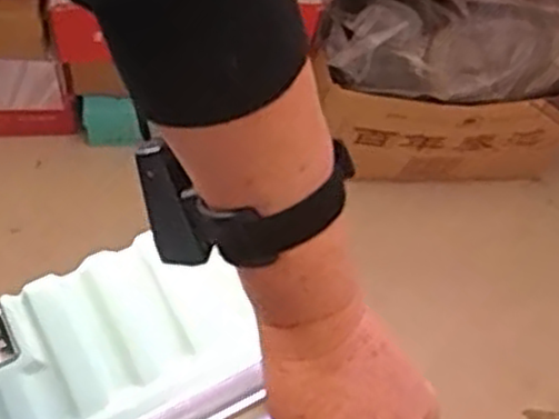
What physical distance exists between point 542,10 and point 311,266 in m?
0.788

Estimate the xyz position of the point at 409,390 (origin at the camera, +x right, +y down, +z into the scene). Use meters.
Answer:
(0.065, 0.091, 0.440)

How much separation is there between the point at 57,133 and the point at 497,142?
0.645 metres

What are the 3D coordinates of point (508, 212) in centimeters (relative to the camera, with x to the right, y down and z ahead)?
(38.8, 0.3, 147.4)

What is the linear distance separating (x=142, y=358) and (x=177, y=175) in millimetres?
148

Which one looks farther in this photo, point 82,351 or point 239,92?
point 82,351

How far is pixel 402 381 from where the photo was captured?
1.437ft

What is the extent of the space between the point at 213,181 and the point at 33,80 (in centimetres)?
79.9

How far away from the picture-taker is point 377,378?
1.414ft

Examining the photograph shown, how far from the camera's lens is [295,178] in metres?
0.374

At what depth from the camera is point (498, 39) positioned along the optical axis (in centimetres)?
104.7

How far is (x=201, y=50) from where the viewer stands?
0.319 m

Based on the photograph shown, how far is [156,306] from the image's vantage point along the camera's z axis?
1.707 ft

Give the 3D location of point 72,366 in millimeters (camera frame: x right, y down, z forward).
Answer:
(-126, 95, 501)

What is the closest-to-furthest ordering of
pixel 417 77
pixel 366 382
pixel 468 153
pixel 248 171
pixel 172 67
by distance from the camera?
pixel 172 67, pixel 248 171, pixel 366 382, pixel 417 77, pixel 468 153

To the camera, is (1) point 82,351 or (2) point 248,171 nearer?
(2) point 248,171

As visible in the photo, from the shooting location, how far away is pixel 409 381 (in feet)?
1.449

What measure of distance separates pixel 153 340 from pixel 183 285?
0.039m

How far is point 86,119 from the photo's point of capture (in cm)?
120.7

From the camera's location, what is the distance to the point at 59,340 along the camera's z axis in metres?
0.506

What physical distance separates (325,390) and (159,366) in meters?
0.125

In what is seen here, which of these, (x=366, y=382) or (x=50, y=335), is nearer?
(x=366, y=382)

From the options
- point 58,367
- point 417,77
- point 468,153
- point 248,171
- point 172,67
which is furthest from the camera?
point 468,153
